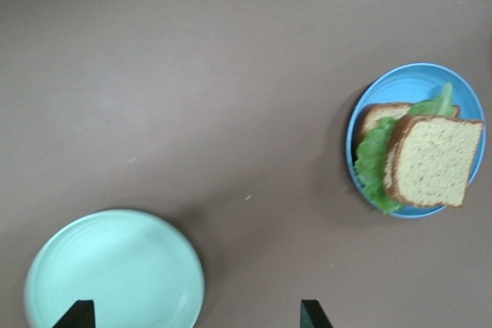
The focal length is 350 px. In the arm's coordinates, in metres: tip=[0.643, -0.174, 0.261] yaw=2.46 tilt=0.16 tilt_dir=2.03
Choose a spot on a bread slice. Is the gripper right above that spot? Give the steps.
Bread slice: at (432, 148)
Spot straight below the gripper: (180, 193)
Gap right in the image: about 0.293 m
Gap up in the image: about 0.050 m
Image right, in the arm's axes = (cos(yaw), sin(yaw)) = (cos(2.46), sin(2.46)) = (-0.777, 0.630)
Image up, in the arm's axes = (-sin(yaw), cos(yaw)) = (-0.630, -0.777)
Move = gap right * image right + gap up * image up = 0.293 * (-0.777, 0.630) + 0.050 * (-0.630, -0.777) = (-0.259, 0.146) m
Target = tip + move = (0.643, -0.174) + (-0.259, 0.146) = (0.384, -0.028) m
Length of the move = sqrt((-0.259)^2 + 0.146^2) = 0.297 m
Lined up (within 0.02 m)? 0.297 >= 0.02, so no
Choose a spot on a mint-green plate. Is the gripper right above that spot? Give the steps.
Mint-green plate: at (123, 259)
Spot straight below the gripper: (180, 193)
Gap right in the image: about -0.073 m
Gap up in the image: about -0.075 m
Image right, in the arm's axes = (cos(yaw), sin(yaw)) = (cos(2.46), sin(2.46)) = (-0.777, 0.630)
Image up, in the arm's axes = (-sin(yaw), cos(yaw)) = (-0.630, -0.777)
Move = gap right * image right + gap up * image up = -0.073 * (-0.777, 0.630) + (-0.075) * (-0.630, -0.777) = (0.104, 0.012) m
Target = tip + move = (0.643, -0.174) + (0.104, 0.012) = (0.747, -0.162) m
Length of the move = sqrt(0.104^2 + 0.012^2) = 0.105 m
Lined up (within 0.02 m)? 0.105 >= 0.02, so no
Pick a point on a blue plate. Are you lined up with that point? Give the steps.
Blue plate: at (417, 82)
Spot straight below the gripper: (180, 193)
Gap right in the image: about 0.311 m
Gap up in the image: about 0.131 m
Image right, in the arm's axes = (cos(yaw), sin(yaw)) = (cos(2.46), sin(2.46)) = (-0.777, 0.630)
Image up, in the arm's axes = (-sin(yaw), cos(yaw)) = (-0.630, -0.777)
Move = gap right * image right + gap up * image up = 0.311 * (-0.777, 0.630) + 0.131 * (-0.630, -0.777) = (-0.324, 0.094) m
Target = tip + move = (0.643, -0.174) + (-0.324, 0.094) = (0.319, -0.080) m
Length of the move = sqrt((-0.324)^2 + 0.094^2) = 0.337 m
Lined up (within 0.02 m)? 0.337 >= 0.02, so no
